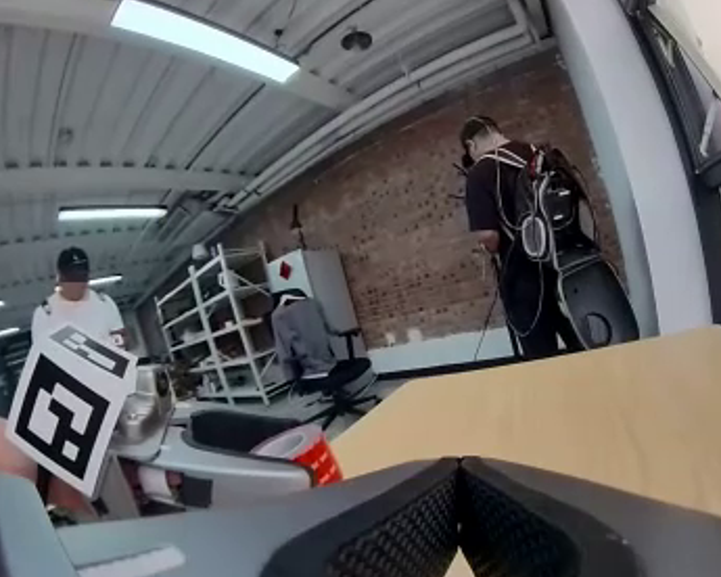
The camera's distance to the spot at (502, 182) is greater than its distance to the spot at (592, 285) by 0.15 metres.
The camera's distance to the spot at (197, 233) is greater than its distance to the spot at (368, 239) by 1.68 metres.
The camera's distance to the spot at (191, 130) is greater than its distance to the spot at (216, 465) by 2.80 metres.
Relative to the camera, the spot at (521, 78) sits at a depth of 2.12 metres.
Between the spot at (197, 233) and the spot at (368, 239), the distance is 3.18 metres.
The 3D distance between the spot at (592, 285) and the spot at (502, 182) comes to 0.53 metres.
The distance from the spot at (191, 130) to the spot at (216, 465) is 3.63 metres.
